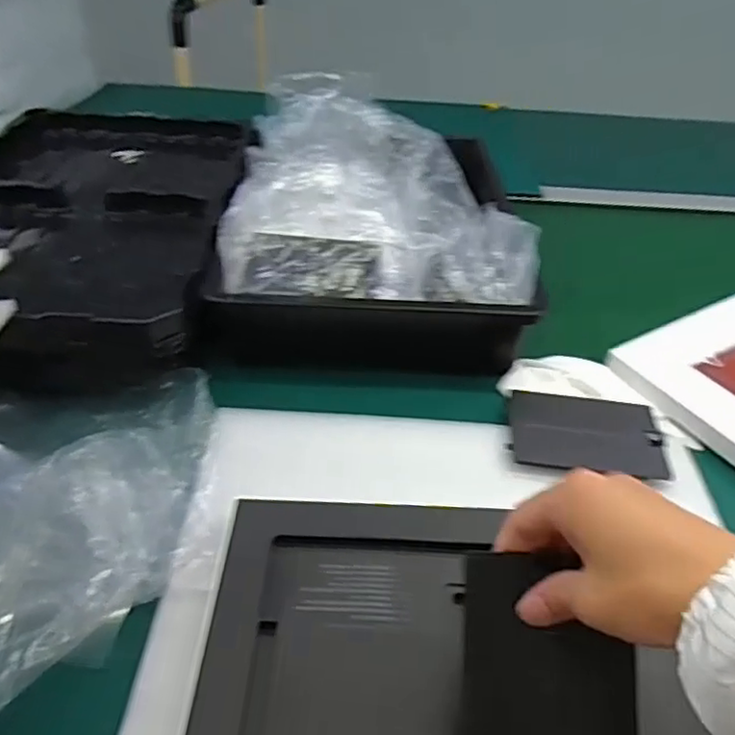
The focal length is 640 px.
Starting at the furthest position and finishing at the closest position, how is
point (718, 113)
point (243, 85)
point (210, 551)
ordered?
point (718, 113), point (243, 85), point (210, 551)

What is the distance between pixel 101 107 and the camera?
103.3cm

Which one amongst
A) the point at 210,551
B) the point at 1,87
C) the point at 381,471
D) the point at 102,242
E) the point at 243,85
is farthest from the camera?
the point at 243,85

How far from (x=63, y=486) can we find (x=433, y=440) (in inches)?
10.41

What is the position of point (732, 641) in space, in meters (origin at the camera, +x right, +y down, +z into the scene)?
(0.111, 0.083, 0.195)

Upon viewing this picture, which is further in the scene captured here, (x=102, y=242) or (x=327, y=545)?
(x=102, y=242)

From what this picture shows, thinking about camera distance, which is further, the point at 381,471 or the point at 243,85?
the point at 243,85

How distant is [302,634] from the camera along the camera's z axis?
0.358m

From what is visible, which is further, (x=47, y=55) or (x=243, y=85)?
(x=243, y=85)

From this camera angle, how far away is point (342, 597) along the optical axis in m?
0.374

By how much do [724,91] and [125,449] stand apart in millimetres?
2727

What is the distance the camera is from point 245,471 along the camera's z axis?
1.525 ft

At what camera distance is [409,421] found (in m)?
0.519

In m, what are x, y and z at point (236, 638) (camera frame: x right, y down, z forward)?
(-0.073, 0.151, 0.356)

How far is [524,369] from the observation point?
1.862 feet

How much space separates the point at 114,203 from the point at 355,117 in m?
0.300

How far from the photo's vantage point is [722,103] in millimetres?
2444

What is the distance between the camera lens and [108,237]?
63.8 cm

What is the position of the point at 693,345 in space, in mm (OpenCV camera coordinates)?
(298, -20, 584)

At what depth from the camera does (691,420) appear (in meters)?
0.527

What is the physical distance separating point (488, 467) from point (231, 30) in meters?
1.237

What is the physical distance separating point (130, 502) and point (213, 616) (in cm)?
10.5

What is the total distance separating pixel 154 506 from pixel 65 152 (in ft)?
1.890
